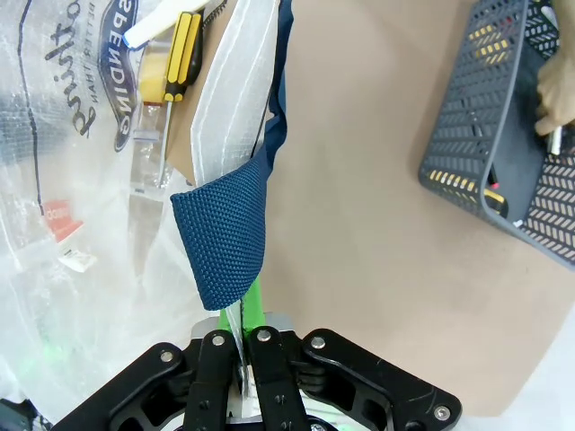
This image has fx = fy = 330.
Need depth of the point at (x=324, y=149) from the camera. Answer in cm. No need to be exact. about 35 cm
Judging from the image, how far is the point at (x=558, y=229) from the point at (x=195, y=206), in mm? about 441 mm
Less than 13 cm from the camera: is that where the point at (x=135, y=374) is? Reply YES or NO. YES
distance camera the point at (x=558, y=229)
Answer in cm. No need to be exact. about 32 cm
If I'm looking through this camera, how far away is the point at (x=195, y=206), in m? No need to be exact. about 0.09 m
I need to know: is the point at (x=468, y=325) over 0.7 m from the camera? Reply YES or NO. NO
